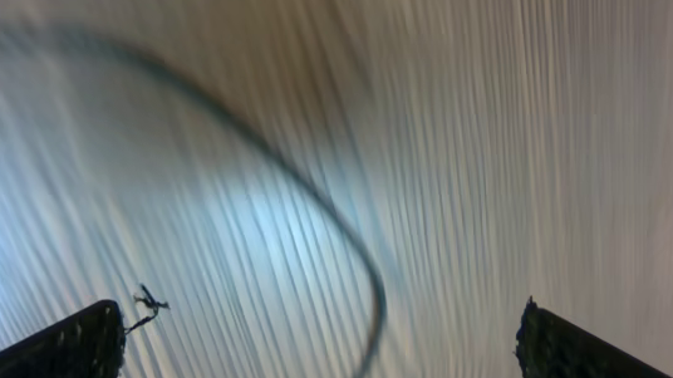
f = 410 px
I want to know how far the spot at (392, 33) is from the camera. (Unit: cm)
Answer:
Close to 18.8 centimeters.
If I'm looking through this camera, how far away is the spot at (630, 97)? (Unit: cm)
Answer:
The camera is 23.6 centimeters from the spot at (630, 97).
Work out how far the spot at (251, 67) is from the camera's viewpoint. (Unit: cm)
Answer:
Approximately 17.5 centimeters.
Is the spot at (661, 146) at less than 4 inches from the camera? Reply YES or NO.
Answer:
NO
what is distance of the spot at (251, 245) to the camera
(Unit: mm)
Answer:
Roughly 196 millimeters.
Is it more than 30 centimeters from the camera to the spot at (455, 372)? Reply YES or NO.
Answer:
NO
